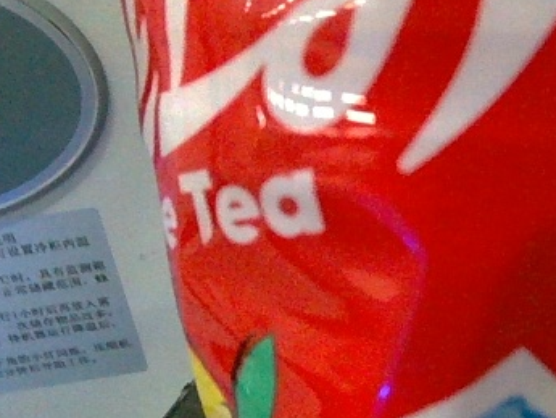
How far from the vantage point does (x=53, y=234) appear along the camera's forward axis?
216 millimetres

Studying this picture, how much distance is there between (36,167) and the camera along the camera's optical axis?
0.199 metres

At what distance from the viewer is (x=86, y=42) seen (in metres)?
0.180

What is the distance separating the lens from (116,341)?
0.245 m

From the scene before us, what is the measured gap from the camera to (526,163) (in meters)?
0.057

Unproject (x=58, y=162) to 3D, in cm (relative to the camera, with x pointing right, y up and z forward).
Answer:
(-6.5, 1.4, 19.8)

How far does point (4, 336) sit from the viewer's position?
0.241 metres

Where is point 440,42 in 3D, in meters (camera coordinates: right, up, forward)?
(0.014, 0.015, 0.055)

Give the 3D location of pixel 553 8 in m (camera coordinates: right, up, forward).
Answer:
(0.024, 0.018, 0.053)

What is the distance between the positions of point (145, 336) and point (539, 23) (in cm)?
21.3

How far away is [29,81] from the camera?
0.185 m

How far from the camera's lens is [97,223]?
0.214 meters

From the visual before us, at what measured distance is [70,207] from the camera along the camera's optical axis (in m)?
0.210
